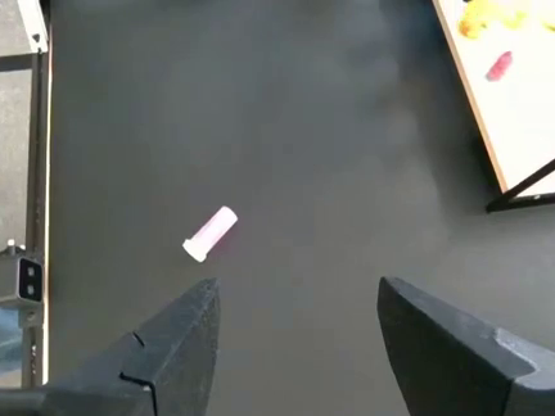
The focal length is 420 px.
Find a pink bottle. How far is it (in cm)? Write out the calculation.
Pixel: (216, 226)
Edge pixels: (190, 254), (233, 212)
Size in pixels = sqrt((233 - 190)**2 + (254 - 212)**2) = 60 px
True size ~ 6.6 cm
Depth = focal length * true size / size in pixels = 420 * 6.6 / 60 = 46.2 cm
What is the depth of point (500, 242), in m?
0.486
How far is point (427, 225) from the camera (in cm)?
48.9
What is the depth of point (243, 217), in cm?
48.0
